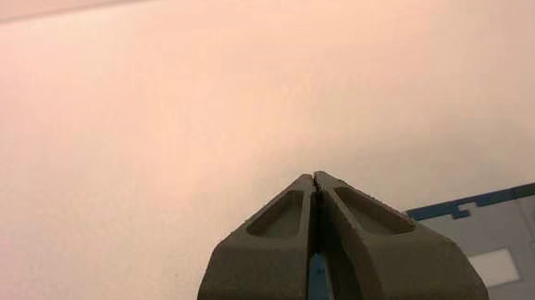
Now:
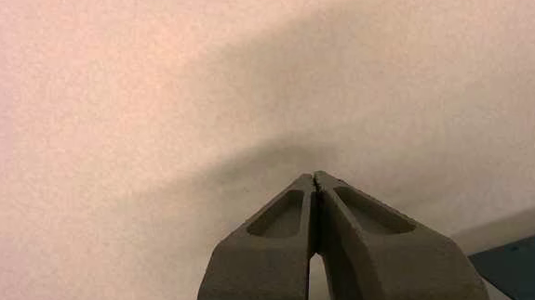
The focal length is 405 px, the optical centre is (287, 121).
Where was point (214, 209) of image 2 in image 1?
[263, 196]
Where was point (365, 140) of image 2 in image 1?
[340, 170]
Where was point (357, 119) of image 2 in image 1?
[337, 159]
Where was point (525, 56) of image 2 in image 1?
[419, 138]
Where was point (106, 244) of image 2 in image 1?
[205, 209]
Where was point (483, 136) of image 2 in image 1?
[399, 173]
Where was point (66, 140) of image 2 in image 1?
[193, 156]
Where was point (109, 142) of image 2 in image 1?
[214, 159]
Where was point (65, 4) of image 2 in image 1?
[203, 97]
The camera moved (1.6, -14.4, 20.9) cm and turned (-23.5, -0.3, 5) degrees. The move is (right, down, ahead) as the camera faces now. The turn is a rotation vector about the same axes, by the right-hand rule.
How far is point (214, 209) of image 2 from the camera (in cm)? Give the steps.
Same point in image 1: (263, 196)
Lens distortion: small
With the camera's turn undone = (263, 196) rotated by (23.5, 0.3, -5) degrees = (264, 29)
Shift in y = 29 − 209 = -180 px
Pixels from centre = 29 − 121 = -92 px
Depth = (focal length × move down − pixels from centre × move ahead) ÷ shift = (405 × (-14.4) − (-92) × 20.9) ÷ (-180) = (-5832 − (-1922.8)) ÷ (-180) = -3909.2 ÷ (-180) = 21.7 cm
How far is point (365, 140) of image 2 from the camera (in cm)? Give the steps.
Same point in image 1: (340, 170)
Lens distortion: small
With the camera's turn undone = (340, 170) rotated by (23.5, 0.3, -5) degrees = (341, -5)
Shift in y = -5 − 140 = -145 px
Pixels from centre = -5 − 121 = -126 px
Depth = (focal length × move down − pixels from centre × move ahead) ÷ shift = (405 × (-14.4) − (-126) × 20.9) ÷ (-145) = (-5832 − (-2633.4)) ÷ (-145) = -3198.6 ÷ (-145) = 22.1 cm
